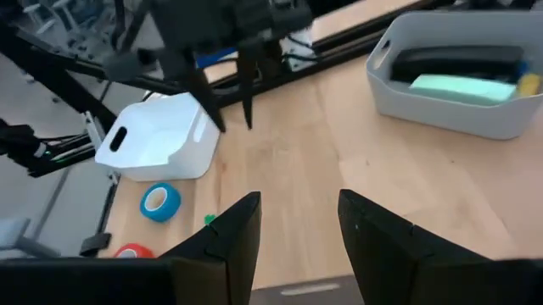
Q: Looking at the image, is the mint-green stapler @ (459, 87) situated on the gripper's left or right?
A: right
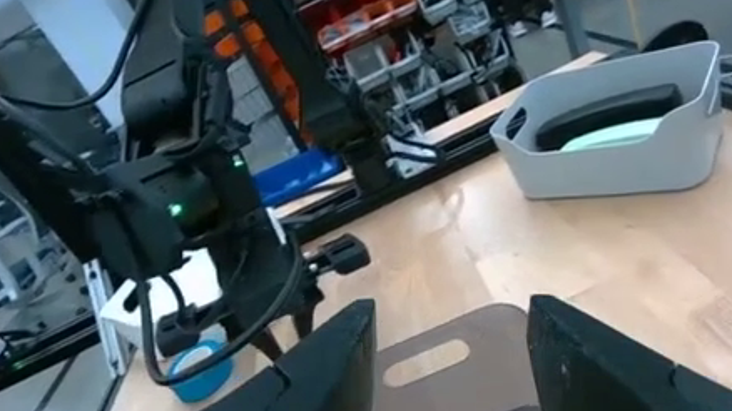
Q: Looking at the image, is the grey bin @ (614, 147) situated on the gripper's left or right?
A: right
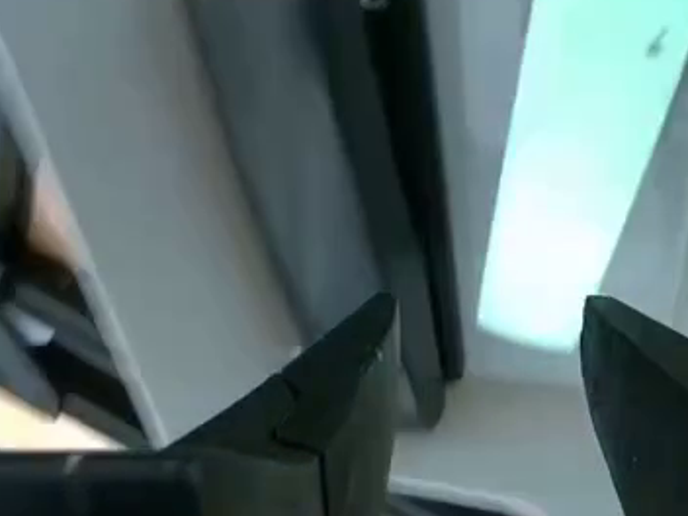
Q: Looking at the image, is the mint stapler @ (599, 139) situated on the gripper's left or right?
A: right
